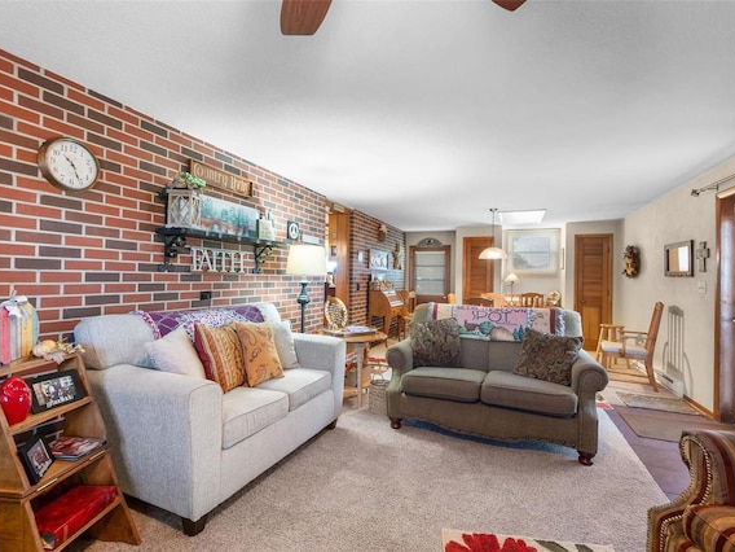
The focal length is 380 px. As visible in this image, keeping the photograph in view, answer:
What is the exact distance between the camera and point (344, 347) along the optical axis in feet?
9.91

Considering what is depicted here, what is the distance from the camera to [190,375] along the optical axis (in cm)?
206

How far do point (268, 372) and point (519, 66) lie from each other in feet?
7.41

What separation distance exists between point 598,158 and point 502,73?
1787mm

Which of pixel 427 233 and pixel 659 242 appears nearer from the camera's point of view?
pixel 659 242

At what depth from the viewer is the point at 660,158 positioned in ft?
10.1

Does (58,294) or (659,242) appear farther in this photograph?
(659,242)

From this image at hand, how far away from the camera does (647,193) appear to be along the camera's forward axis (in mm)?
4318

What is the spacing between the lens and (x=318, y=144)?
2901 millimetres

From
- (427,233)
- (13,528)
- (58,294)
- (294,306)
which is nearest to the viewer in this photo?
(13,528)

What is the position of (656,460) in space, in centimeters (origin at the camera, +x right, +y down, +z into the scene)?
(194, 124, 248)

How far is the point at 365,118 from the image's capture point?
2.43 meters

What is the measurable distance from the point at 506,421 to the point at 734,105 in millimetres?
2356

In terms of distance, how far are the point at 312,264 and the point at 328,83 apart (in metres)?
1.74

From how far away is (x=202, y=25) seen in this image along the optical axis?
1.58m

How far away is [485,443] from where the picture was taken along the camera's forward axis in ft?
8.89

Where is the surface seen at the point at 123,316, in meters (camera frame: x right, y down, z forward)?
(-1.37, 0.23, 2.17)

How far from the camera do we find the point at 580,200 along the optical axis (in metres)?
4.73

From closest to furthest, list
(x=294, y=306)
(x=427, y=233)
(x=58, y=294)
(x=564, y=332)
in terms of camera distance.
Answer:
(x=58, y=294) < (x=564, y=332) < (x=294, y=306) < (x=427, y=233)

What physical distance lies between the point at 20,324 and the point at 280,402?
1.26 metres

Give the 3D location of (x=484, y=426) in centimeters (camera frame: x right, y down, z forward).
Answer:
(83, 107, 265)

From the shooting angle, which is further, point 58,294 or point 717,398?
point 717,398

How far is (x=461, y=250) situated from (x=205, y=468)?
21.4 feet
